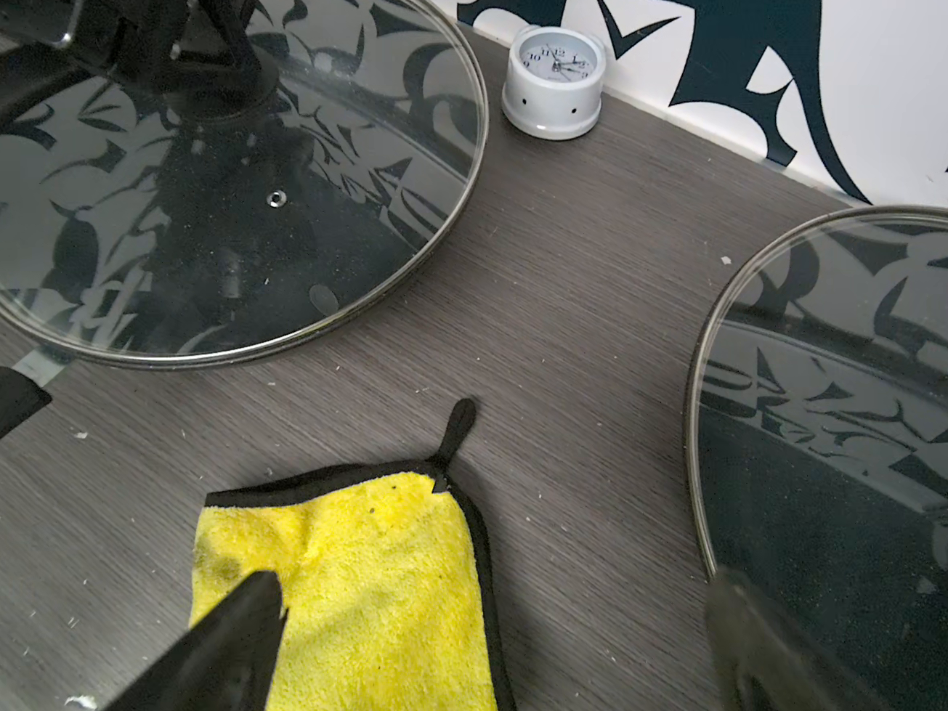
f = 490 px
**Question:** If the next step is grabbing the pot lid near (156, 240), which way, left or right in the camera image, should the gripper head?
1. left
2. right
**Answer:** 1

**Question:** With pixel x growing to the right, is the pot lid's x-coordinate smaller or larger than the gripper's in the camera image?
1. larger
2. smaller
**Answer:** 2

